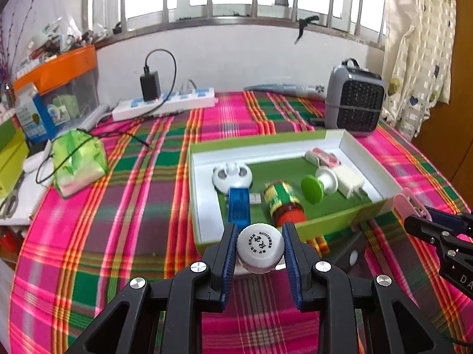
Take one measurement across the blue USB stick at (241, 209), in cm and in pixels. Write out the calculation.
Real size ≈ 2.2 cm
Opposite edges: (228, 209), (250, 209)
Apparent size = 250 − 228 = 22 px
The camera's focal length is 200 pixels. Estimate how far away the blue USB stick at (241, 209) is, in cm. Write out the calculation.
Distance = focal length × real size ÷ apparent size = 200 × 2.2 ÷ 22 = 20.0 cm
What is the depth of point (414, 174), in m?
0.287
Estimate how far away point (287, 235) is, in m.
0.104
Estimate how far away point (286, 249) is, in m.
0.101
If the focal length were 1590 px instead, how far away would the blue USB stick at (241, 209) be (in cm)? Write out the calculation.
Distance = focal length × real size ÷ apparent size = 1590 × 2.2 ÷ 22 = 159.0 cm
